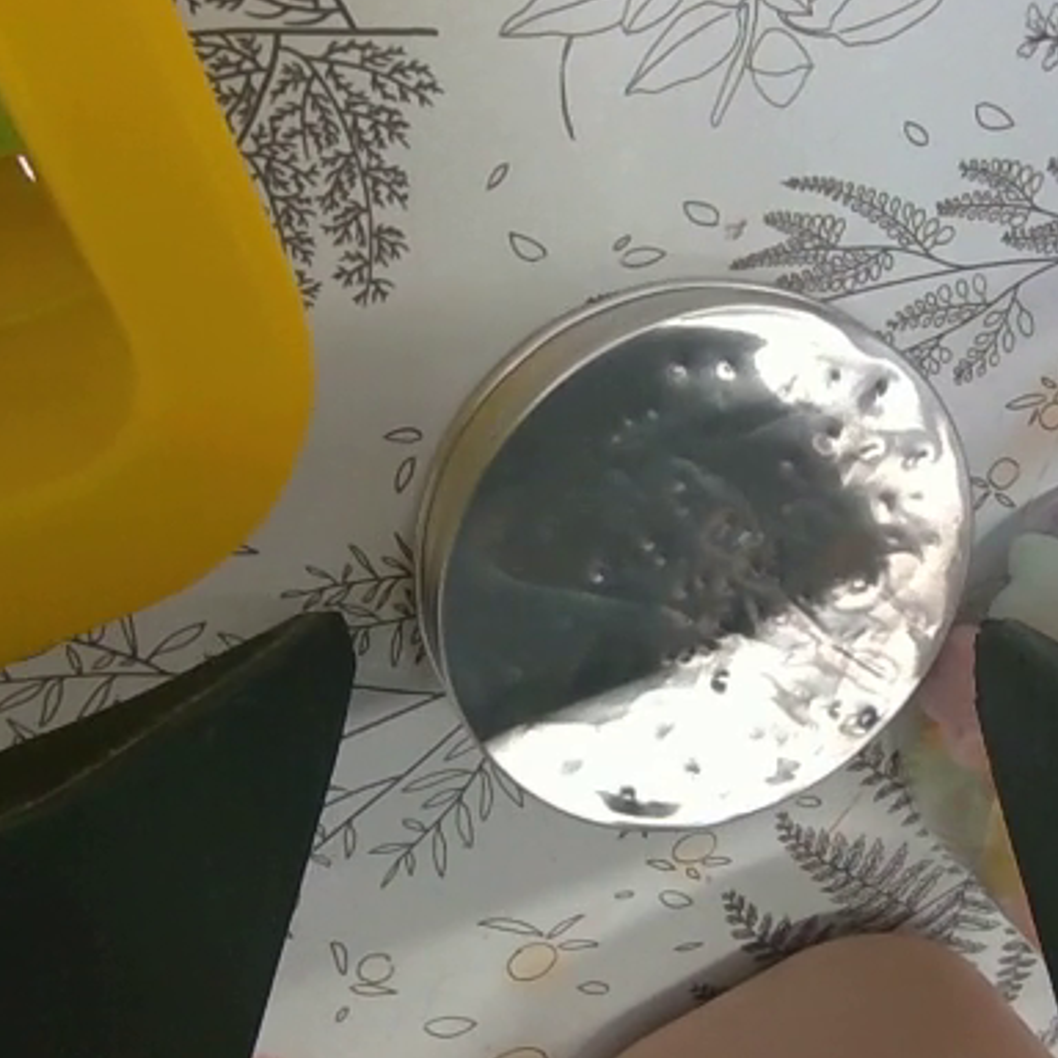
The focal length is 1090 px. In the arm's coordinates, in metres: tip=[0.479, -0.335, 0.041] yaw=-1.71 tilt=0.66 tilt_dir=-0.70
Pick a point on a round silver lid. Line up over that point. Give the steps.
Round silver lid: pixel (698, 516)
Where the gripper would land: (648, 632)
Gap right in the picture ≈ 0.007 m
Gap up in the picture ≈ 0.017 m
Picture right, in the arm's axes = (cos(yaw), sin(yaw)) = (cos(-1.71), sin(-1.71)) = (-0.139, -0.990)
Picture up, in the arm's axes = (-sin(yaw), cos(yaw)) = (0.990, -0.139)
Move = gap right × picture right + gap up × picture up = 0.007 × (-0.139, -0.990) + 0.017 × (0.990, -0.139) = (0.016, -0.009) m
New position = tip + move = (0.479, -0.335) + (0.016, -0.009) = (0.495, -0.344) m
Distance to move = √(0.016² + (-0.009)²) = 0.018 m
Lined up before the move (within 0.02 m)? 0.018 < 0.02, so yes
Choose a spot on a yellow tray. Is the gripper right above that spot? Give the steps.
Yellow tray: pixel (158, 370)
Where the gripper would land: (648, 632)
Gap right in the picture ≈ -0.055 m
Gap up in the picture ≈ 0.051 m
Picture right, in the arm's axes = (cos(yaw), sin(yaw)) = (cos(-1.71), sin(-1.71)) = (-0.139, -0.990)
Picture up, in the arm's axes = (-sin(yaw), cos(yaw)) = (0.990, -0.139)
Move = gap right × picture right + gap up × picture up = -0.055 × (-0.139, -0.990) + 0.051 × (0.990, -0.139) = (0.058, 0.047) m
New position = tip + move = (0.479, -0.335) + (0.058, 0.047) = (0.537, -0.288) m
Distance to move = √(0.058² + 0.047²) = 0.075 m
Lined up (within 0.02 m)? 0.075 ≥ 0.02, so no
